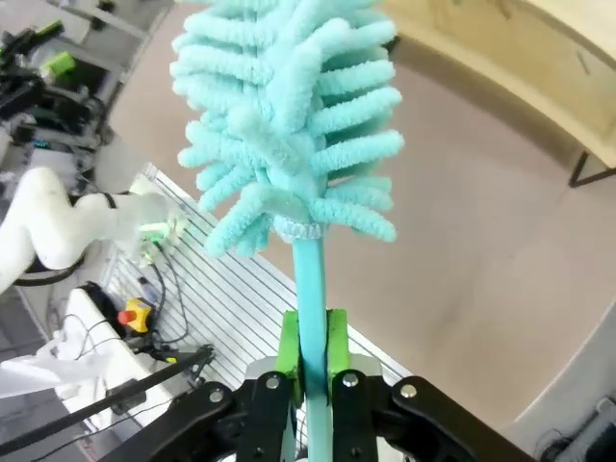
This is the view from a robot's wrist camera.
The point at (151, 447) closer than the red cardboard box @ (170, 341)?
I can't spot any red cardboard box.
depth of the point at (58, 294)
approximately 2342 millimeters
From where this photo was taken, how far away is the point at (581, 55)?
approximately 307 millimeters
Where in the image do you see the handle, and how far from the camera (in millimeters)?
(311, 289), 113 millimeters
